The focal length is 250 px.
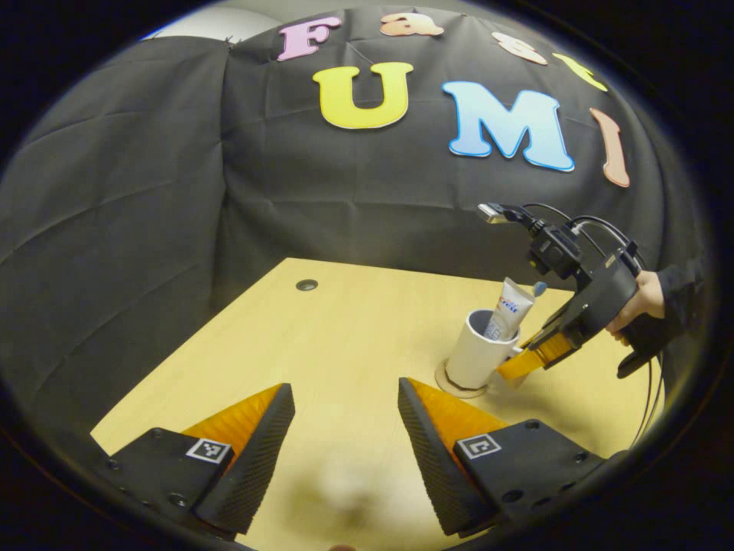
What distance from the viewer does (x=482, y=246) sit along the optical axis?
0.697 meters

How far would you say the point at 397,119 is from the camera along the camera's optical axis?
0.592 metres

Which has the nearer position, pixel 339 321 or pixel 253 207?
pixel 339 321

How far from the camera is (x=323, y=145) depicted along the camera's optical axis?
0.667 metres

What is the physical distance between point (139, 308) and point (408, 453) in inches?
34.06

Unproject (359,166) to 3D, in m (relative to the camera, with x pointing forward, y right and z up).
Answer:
(0.678, -0.015, 0.377)

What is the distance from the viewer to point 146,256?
1.774 feet

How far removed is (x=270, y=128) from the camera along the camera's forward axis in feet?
2.180

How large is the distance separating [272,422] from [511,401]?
15.52 inches

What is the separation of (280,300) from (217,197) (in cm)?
62.7

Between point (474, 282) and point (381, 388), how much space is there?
48.2 centimetres

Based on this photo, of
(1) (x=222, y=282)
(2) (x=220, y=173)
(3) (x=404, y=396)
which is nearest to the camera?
(3) (x=404, y=396)

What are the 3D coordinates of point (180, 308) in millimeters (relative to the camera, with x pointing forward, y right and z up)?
(728, -705, -137)

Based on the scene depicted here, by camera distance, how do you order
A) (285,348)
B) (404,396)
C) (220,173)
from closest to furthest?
(404,396) → (285,348) → (220,173)

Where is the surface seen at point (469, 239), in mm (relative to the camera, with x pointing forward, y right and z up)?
(699, 318, 124)

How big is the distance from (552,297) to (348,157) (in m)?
0.795

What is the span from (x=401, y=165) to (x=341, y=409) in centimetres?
70.0

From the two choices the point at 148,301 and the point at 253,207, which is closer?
the point at 148,301

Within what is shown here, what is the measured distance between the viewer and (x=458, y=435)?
8.0 centimetres

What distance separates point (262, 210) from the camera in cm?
79.8

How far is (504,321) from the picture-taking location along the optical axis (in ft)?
0.930

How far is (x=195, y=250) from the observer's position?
766 mm

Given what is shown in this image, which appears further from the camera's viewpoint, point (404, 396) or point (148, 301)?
point (148, 301)
